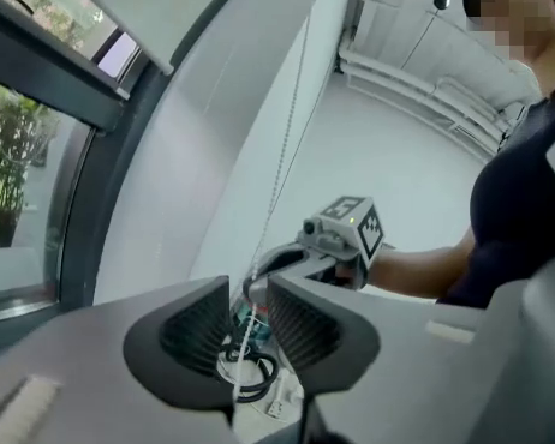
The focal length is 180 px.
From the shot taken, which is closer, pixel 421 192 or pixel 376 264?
pixel 376 264

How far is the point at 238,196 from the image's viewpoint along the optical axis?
1.193ft

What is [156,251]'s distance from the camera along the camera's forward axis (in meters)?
0.30

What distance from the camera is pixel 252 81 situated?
0.849 feet

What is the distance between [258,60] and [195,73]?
13.7 centimetres

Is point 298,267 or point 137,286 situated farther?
point 137,286

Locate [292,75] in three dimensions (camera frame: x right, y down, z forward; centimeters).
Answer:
(4.3, -32.2, 32.3)

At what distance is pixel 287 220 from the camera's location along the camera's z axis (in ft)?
5.81

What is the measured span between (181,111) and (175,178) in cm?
13.7

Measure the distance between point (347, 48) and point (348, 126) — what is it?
2.554 ft

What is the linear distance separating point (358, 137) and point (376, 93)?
0.60 metres

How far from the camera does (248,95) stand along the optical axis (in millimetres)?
262

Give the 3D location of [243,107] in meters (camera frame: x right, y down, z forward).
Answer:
(-0.055, -0.194, 0.264)

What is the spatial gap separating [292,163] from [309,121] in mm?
294

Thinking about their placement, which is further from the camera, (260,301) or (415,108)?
(415,108)

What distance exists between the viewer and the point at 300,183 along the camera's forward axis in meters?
1.75

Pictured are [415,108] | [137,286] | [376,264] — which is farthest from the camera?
[415,108]

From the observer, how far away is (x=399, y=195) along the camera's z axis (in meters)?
1.72

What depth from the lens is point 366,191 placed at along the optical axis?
1.74 m

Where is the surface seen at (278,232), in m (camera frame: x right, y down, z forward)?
(0.006, 0.100, 1.775)

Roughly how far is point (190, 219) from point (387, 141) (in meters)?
2.11

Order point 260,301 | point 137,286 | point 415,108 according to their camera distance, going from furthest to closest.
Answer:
point 415,108, point 137,286, point 260,301

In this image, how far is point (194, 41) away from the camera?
255mm
